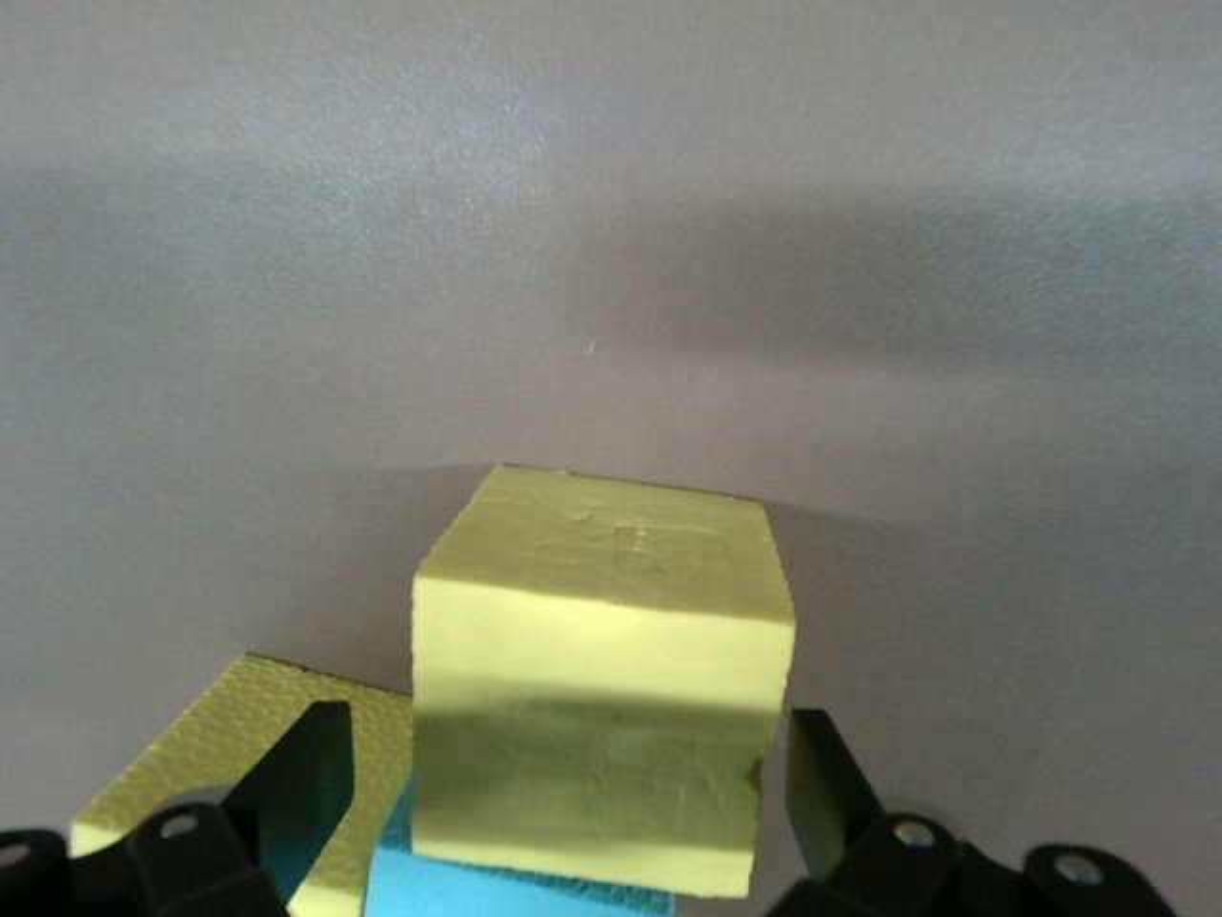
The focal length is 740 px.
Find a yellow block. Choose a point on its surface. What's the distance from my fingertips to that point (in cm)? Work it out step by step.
Where the fingertips would meet: pixel (570, 746), depth ≈ 16.4 cm
Yellow block: pixel (604, 621), depth ≈ 12.0 cm
Ahead = object depth − fingertip depth = 12.0 − 16.4 = -4.4 cm
Right of the fingertips ≈ 0.8 cm
Down from the fingertips ≈ -3.7 cm
Distance = √(ahead² + right² + down²) = √((-4.4)² + 0.8² + (-3.7)²) = 5.8 cm
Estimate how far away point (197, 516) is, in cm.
18.9
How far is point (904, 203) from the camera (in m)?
0.151
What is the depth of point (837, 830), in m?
0.117
